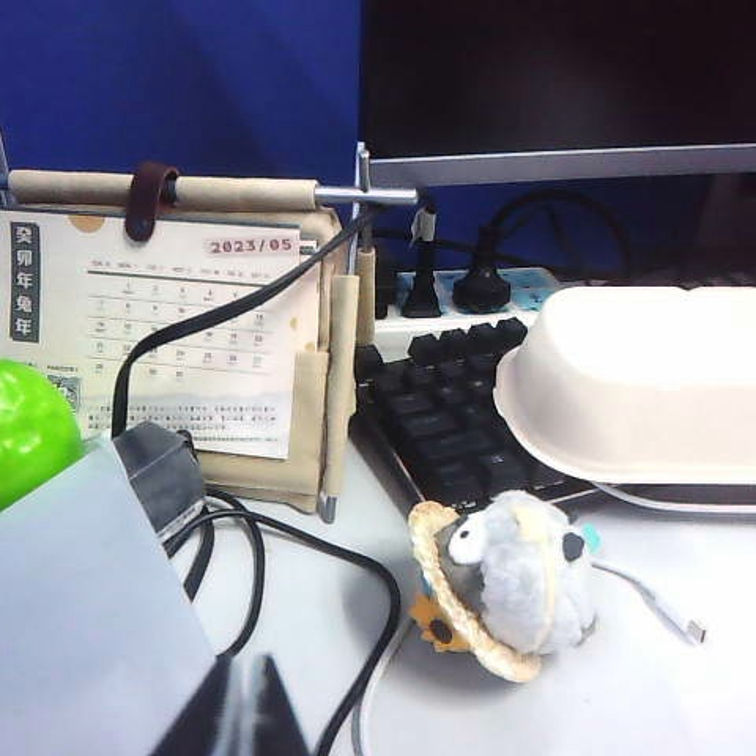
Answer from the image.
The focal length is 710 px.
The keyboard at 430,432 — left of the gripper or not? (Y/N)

N

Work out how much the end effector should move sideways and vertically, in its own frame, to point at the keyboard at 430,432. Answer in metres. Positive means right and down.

[0.064, 0.117]

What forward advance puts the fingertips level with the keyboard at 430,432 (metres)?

0.236

